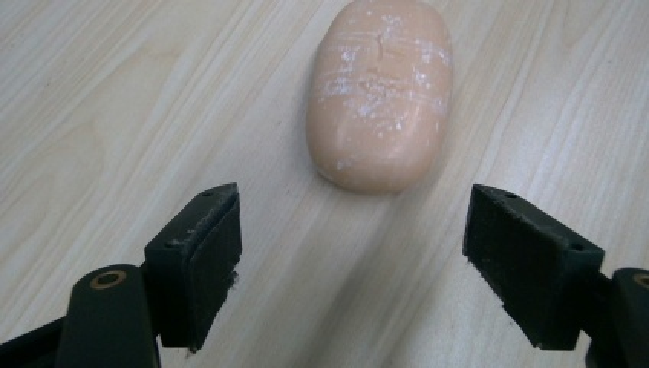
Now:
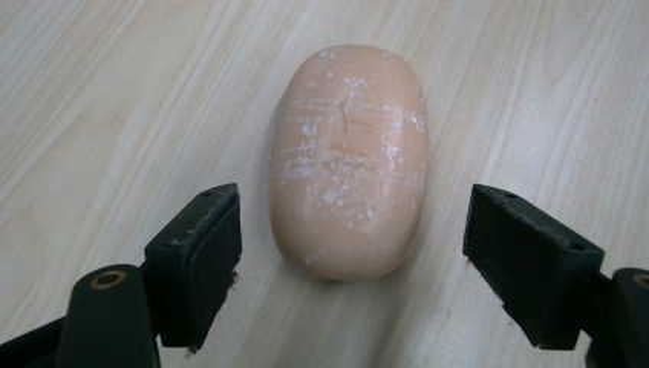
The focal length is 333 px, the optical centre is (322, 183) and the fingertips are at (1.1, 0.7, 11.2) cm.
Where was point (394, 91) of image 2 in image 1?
[425, 29]
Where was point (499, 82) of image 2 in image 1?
[519, 43]
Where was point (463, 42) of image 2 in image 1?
[488, 4]
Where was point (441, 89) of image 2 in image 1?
[466, 43]
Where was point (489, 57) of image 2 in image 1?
[511, 19]
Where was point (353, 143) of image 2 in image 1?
[387, 68]
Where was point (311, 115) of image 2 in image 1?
[351, 45]
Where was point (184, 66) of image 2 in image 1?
[235, 11]
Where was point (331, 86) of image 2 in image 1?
[370, 22]
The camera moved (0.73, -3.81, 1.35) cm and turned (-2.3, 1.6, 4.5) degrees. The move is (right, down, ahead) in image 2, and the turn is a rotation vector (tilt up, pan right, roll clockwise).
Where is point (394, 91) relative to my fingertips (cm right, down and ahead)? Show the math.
In image 1: (425, 29)
Lens distortion: small
Without the rotation = (425, 29) rotated by (2.3, -1.6, -4.5) degrees = (404, 6)
Parallax in y = 6 − 91 = -85 px
Pixels from centre = 6 − 183 = -177 px
Depth = (focal length × move down − pixels from centre × move ahead) ÷ parallax = (333 × (-3.81) − (-177) × 1.35) ÷ (-85) = (-1268.73 − (-238.95)) ÷ (-85) = -1029.78 ÷ (-85) = 12.1 cm
Right of the camera = (x − centre x) × depth ÷ focal length = (394 − 322) × 12.1 ÷ 333 = 2.6 cm
Down from the camera = (y − centre y) × depth ÷ focal length = (91 − 183) × 12.1 ÷ 333 = -3.3 cm
From the fingertips = (right, down, depth) − fingertips = (2.6, -3.3, 12.1) − (1.1, 0.7, 11.2) = (1.5, -4.0, 0.9) cm
Would closing now pinch that exact spot? no
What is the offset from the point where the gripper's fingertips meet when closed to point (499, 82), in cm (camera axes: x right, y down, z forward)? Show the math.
In image 1: (519, 43)
Lens distortion: small
Without the rotation = (519, 43) rotated by (2.3, -1.6, -4.5) degrees = (498, 15)
Parallax in y = 15 − 82 = -67 px
Pixels from centre = 15 − 183 = -168 px
Depth = (focal length × move down − pixels from centre × move ahead) ÷ parallax = (333 × (-3.81) − (-168) × 1.35) ÷ (-67) = (-1268.73 − (-226.8)) ÷ (-67) = -1041.93 ÷ (-67) = 15.6 cm
Right of the camera = (x − centre x) × depth ÷ focal length = (499 − 322) × 15.6 ÷ 333 = 8.3 cm
Down from the camera = (y − centre y) × depth ÷ focal length = (82 − 183) × 15.6 ÷ 333 = -4.7 cm
From the fingertips = (right, down, depth) − fingertips = (8.3, -4.7, 15.6) − (1.1, 0.7, 11.2) = (7.2, -5.4, 4.4) cm
Would closing now pinch that exact spot? no
